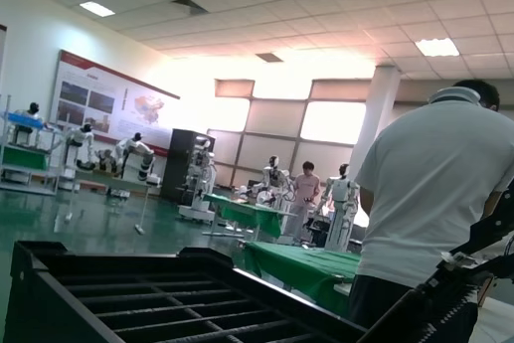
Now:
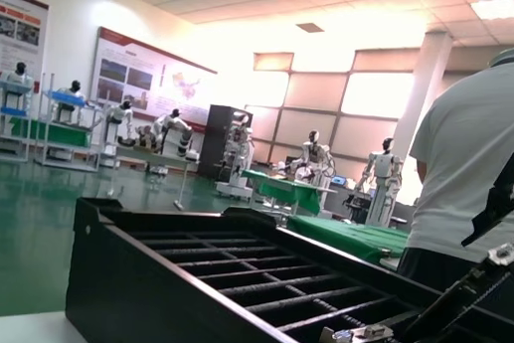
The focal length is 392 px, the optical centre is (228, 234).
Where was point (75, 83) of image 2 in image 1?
[33, 105]
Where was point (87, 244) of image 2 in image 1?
[21, 290]
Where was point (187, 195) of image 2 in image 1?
[149, 219]
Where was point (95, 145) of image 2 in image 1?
[54, 168]
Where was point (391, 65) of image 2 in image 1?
[345, 94]
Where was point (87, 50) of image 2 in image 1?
[47, 72]
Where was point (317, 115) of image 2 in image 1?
[277, 141]
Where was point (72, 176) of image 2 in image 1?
[28, 199]
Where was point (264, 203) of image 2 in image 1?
[227, 226]
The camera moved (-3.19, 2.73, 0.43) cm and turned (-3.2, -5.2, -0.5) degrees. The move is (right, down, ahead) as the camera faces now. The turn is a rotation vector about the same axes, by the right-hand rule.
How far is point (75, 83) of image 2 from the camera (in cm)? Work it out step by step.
Match in image 1: (33, 105)
Lens distortion: small
With the camera's turn undone = (33, 105) rotated by (3.2, 5.2, 0.5) degrees = (73, 84)
Parallax in x = 73 − 75 = -2 px, too small to triangulate
Depth by eye ≈ 656.0 cm
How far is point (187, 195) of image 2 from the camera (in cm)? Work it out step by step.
Match in image 1: (149, 219)
Lens distortion: small
With the camera's turn undone = (149, 219) rotated by (3.2, 5.2, 0.5) degrees = (185, 197)
Parallax in x = 185 − 187 = -2 px, too small to triangulate
Depth by eye ≈ 623.5 cm
